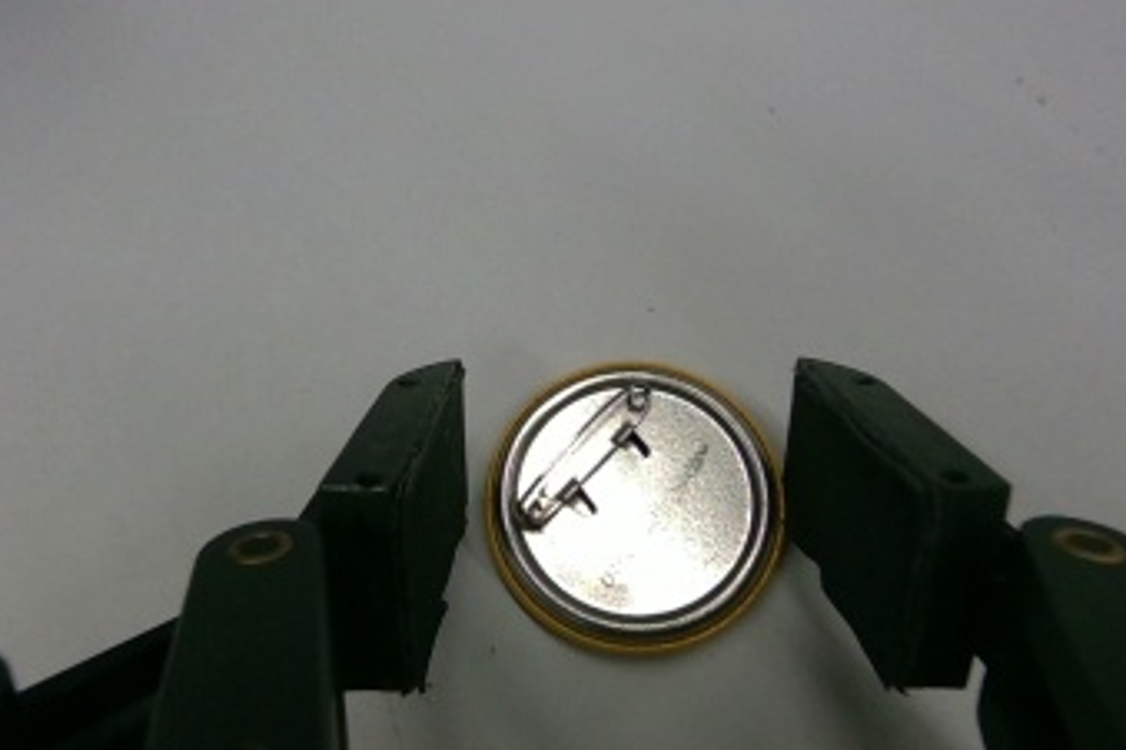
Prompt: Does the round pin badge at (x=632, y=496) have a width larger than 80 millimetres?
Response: No.

